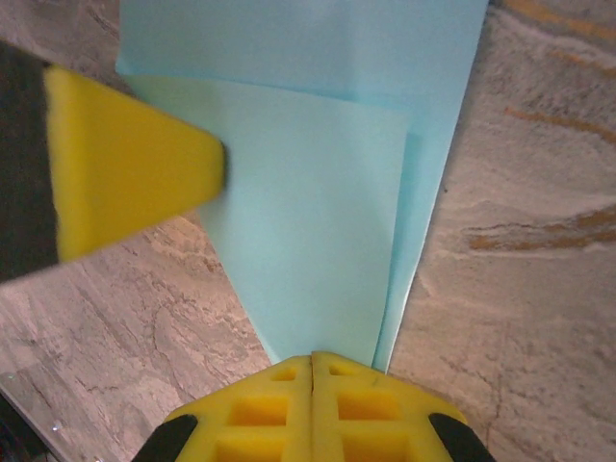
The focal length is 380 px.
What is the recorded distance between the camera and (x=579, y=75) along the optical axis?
0.053 metres

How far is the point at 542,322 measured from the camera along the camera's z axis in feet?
0.207

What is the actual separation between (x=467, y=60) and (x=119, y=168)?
65mm

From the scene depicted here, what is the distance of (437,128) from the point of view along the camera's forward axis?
6.5cm

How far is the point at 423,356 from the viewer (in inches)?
3.04

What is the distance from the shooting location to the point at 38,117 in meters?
0.063

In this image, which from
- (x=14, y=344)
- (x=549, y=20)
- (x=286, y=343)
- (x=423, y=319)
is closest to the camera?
(x=549, y=20)

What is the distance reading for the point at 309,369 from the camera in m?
0.082

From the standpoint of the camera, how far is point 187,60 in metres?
0.097

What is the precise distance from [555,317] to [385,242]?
0.031 m

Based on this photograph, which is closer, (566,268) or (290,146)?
(566,268)

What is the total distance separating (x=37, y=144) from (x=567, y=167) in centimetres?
8.6

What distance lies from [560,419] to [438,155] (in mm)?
51

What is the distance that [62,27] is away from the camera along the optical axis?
128 millimetres

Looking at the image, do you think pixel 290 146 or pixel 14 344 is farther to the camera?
pixel 14 344

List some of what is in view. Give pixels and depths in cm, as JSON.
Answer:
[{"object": "paper", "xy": [318, 232], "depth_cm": 8.4}]

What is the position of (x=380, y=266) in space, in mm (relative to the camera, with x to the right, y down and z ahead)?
(15, 7, 78)

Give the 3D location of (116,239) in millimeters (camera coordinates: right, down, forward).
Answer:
(-38, 2, 74)
